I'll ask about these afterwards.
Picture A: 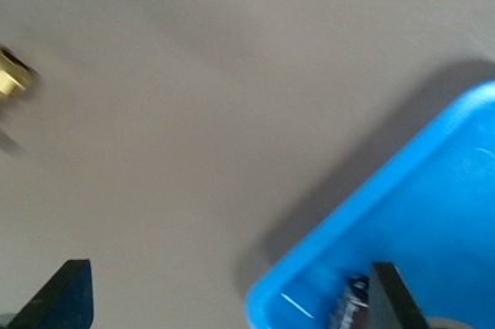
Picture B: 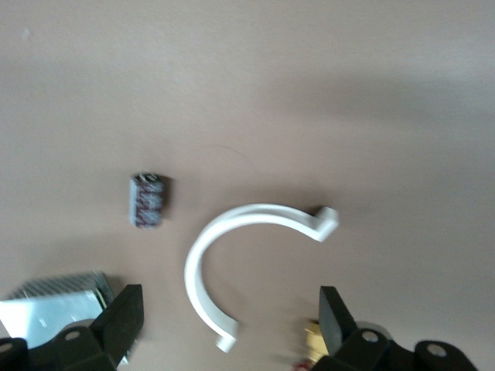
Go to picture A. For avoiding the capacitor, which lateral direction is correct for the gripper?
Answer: left
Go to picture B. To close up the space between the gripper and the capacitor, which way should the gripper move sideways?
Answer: left
